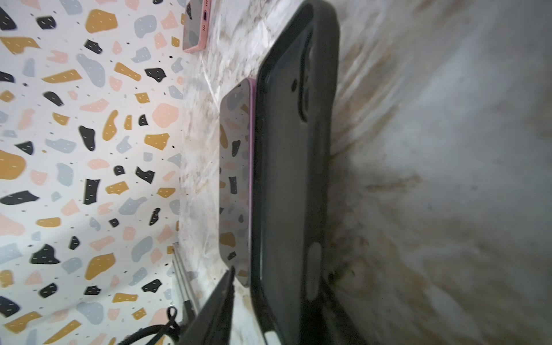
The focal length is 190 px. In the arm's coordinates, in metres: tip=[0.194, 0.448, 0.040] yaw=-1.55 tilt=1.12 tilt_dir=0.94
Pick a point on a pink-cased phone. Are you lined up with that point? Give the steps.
Pink-cased phone: at (198, 31)
Going straight down, the gripper lands at: (301, 272)
Error right in the image: about -0.195 m
Error up in the image: about 0.264 m
Image right, in the arm's axes = (cos(yaw), sin(yaw)) = (cos(-1.55), sin(-1.55)) = (0.021, -1.000)
Image up, in the arm's axes = (-sin(yaw), cos(yaw)) = (1.000, 0.021)
Move = error right * image right + error up * image up = -0.195 * (0.021, -1.000) + 0.264 * (1.000, 0.021) = (0.260, 0.201) m
Target = tip + move = (0.194, 0.448) + (0.260, 0.201) = (0.454, 0.649) m
Length of the move = sqrt(0.260^2 + 0.201^2) = 0.329 m
Lined up (within 0.02 m)? 0.329 >= 0.02, so no
